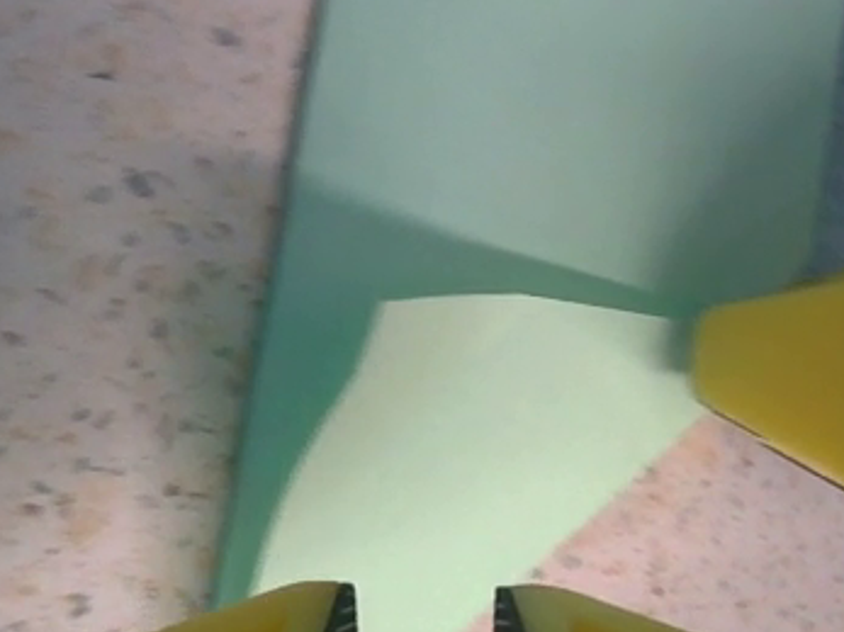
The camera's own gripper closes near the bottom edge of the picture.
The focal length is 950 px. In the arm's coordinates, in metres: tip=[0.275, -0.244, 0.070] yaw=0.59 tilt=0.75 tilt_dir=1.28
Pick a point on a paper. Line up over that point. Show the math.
Paper: at (584, 3)
Spot straight below the gripper: (194, 499)
Gap right in the picture ≈ 0.080 m
Gap up in the picture ≈ 0.087 m
Picture right, in the arm's axes = (cos(yaw), sin(yaw)) = (cos(0.59), sin(0.59)) = (0.831, 0.556)
Picture up, in the arm's axes = (-sin(yaw), cos(yaw)) = (-0.556, 0.831)
Move = gap right × picture right + gap up × picture up = 0.080 × (0.831, 0.556) + 0.087 × (-0.556, 0.831) = (0.018, 0.117) m
Target = tip + move = (0.275, -0.244) + (0.018, 0.117) = (0.293, -0.127) m
Distance to move = √(0.018² + 0.117²) = 0.118 m
Already lined up (within 0.02 m)? 0.118 ≥ 0.02, so no
